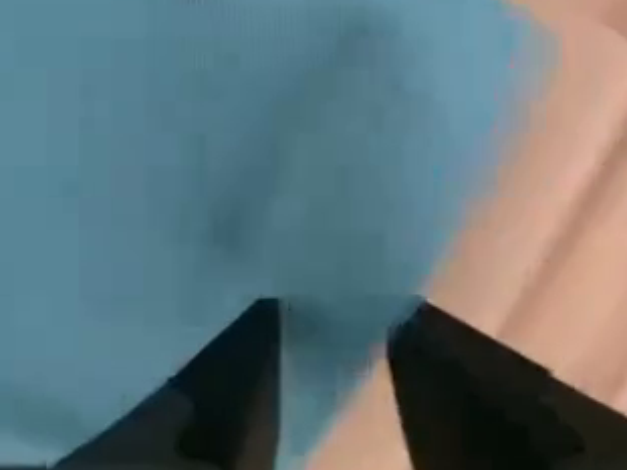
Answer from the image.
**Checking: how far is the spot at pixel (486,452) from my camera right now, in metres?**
Around 0.070 metres

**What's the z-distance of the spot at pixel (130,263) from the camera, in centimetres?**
Around 12.0 centimetres

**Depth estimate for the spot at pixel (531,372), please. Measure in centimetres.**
Around 7.7 centimetres

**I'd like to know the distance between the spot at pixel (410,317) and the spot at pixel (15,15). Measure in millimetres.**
Around 78 millimetres

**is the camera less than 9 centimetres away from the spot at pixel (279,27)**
Nope

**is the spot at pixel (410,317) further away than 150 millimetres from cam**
Nope

